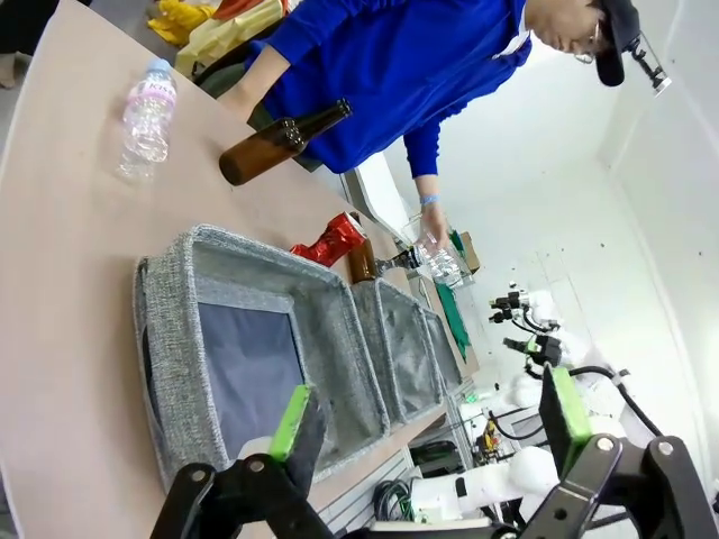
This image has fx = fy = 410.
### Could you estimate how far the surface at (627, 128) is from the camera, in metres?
2.480

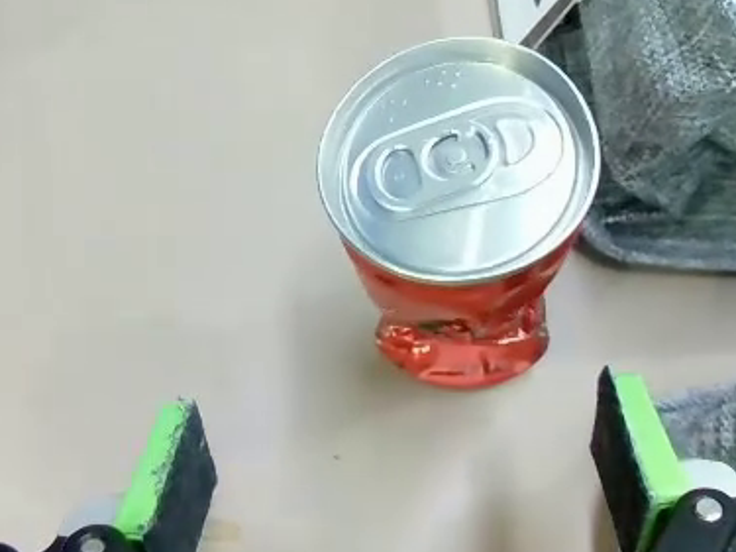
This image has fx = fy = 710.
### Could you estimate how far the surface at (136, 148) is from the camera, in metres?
0.254

